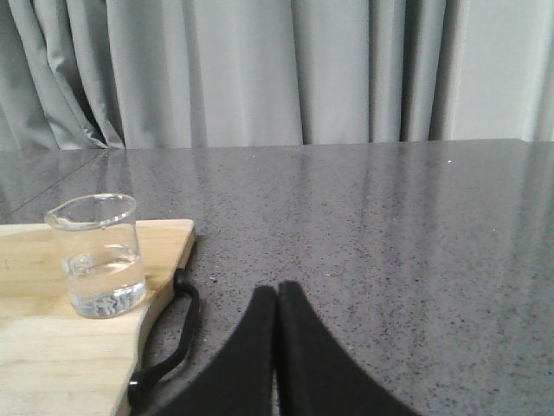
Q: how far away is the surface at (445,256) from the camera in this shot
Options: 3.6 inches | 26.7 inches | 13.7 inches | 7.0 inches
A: 13.7 inches
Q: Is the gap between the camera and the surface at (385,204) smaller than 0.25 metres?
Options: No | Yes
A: No
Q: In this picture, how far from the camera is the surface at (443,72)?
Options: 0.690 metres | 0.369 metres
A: 0.690 metres
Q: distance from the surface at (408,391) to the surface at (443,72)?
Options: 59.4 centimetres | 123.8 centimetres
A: 59.4 centimetres
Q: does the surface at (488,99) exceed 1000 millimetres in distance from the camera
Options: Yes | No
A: No
